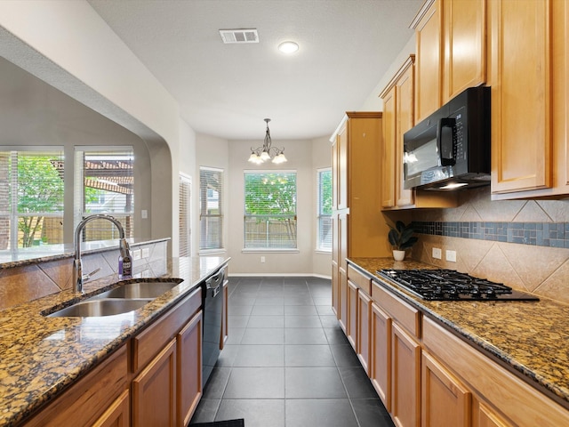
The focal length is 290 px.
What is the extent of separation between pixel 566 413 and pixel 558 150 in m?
0.78

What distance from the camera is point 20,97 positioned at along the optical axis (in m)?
4.29

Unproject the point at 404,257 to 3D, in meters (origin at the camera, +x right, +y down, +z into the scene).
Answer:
(1.11, 0.41, 2.72)

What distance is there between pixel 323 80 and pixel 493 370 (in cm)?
334

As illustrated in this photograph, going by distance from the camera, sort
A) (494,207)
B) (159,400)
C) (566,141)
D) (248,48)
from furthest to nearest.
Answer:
(248,48), (494,207), (159,400), (566,141)

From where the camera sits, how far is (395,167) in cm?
246

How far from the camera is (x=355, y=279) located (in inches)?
102

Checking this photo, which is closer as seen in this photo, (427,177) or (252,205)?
(427,177)

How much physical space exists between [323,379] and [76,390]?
1.98 meters

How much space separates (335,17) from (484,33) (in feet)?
4.59

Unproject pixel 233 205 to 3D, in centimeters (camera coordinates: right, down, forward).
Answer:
(-108, -18, 623)

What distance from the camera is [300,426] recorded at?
1.84 meters

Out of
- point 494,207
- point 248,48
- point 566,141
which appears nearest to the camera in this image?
point 566,141

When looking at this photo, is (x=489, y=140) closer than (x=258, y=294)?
Yes

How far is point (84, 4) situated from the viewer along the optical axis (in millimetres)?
2215

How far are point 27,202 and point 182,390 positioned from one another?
4372 mm

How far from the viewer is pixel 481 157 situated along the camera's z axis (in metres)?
1.33

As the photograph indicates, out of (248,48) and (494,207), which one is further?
(248,48)

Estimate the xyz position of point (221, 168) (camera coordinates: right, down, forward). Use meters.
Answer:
(-1.30, -0.93, 6.09)

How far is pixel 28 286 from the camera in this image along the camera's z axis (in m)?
1.39

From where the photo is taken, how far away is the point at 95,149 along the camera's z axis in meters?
4.33

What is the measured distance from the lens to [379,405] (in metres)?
2.03

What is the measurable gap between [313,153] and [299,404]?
15.9 feet
